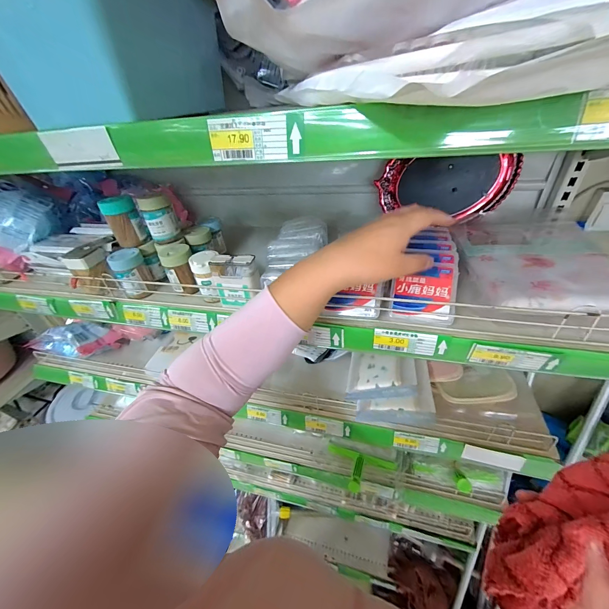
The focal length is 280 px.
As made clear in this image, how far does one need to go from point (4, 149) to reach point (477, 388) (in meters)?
0.990

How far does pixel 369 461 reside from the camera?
685mm

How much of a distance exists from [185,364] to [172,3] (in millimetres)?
419

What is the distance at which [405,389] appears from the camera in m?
0.503

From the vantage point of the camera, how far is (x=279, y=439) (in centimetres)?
79.0

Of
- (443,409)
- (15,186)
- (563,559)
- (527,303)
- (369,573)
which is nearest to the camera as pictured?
(563,559)

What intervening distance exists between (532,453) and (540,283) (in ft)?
1.040

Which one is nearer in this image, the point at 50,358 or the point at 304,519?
the point at 50,358

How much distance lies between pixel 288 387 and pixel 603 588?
0.508 m

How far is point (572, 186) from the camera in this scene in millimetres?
514

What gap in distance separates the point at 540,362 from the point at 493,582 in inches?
9.13

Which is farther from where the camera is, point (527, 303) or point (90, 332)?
point (90, 332)

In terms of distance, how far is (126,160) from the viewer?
0.324m

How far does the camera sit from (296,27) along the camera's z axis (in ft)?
0.830

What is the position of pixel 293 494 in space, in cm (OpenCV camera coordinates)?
(-3.4, 60.1, 89.3)

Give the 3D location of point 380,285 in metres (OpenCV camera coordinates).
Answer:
(0.105, -0.027, 0.391)

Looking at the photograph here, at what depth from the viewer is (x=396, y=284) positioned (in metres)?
0.392

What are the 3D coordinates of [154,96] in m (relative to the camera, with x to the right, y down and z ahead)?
(-0.176, -0.244, 0.331)

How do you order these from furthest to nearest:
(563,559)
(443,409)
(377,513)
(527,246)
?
(377,513), (443,409), (527,246), (563,559)

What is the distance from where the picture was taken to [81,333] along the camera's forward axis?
70.2 cm

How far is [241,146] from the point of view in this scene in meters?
0.273

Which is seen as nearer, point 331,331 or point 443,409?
point 331,331

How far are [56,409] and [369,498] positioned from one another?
4.376ft
